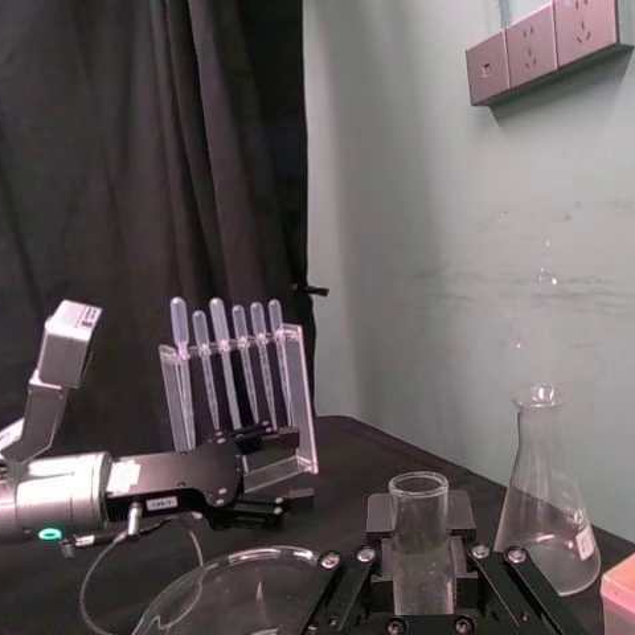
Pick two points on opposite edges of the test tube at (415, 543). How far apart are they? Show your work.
Actual size ≈ 1.7 cm
Opposite edges: (392, 544), (450, 542)
Size in pixels = √((450 - 392)² + (544 - 542)²) = 58 px
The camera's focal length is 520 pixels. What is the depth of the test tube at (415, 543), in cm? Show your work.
Distance from the camera = focal length × actual size / size in pixels = 520 × 1.7 / 58 = 15.2 cm
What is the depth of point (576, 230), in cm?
75.4
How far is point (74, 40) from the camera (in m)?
1.041
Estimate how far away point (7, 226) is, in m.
1.043
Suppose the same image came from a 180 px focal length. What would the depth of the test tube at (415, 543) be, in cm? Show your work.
Distance from the camera = focal length × actual size / size in pixels = 180 × 1.7 / 58 = 5.3 cm
